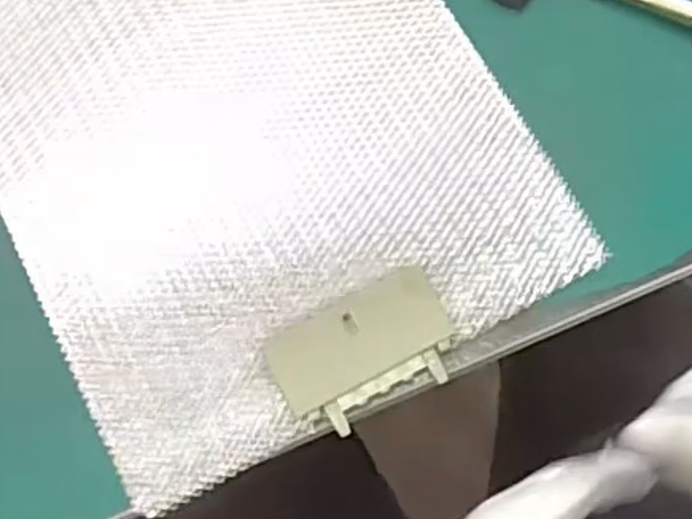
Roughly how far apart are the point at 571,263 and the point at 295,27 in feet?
0.633

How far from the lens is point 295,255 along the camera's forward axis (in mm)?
451

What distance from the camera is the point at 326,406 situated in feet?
1.399

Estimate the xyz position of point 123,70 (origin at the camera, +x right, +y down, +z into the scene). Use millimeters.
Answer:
(-116, -99, 496)

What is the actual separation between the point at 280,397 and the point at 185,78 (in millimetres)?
178

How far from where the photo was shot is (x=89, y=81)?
0.494m

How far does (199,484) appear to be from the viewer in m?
0.424

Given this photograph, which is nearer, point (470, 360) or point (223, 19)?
point (470, 360)

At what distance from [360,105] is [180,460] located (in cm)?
19.7

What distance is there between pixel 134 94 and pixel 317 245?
0.430 ft

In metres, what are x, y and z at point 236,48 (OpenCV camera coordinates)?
(-0.057, -0.111, 0.492)

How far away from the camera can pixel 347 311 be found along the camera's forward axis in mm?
436

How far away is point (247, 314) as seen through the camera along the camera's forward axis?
0.446 metres

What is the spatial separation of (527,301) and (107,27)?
26.8 cm

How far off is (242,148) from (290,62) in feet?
0.176

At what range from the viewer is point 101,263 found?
457 mm

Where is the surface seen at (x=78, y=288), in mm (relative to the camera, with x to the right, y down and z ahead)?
(-128, 15, 452)

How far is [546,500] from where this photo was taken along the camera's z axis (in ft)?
1.406

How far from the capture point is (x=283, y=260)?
1.481 ft
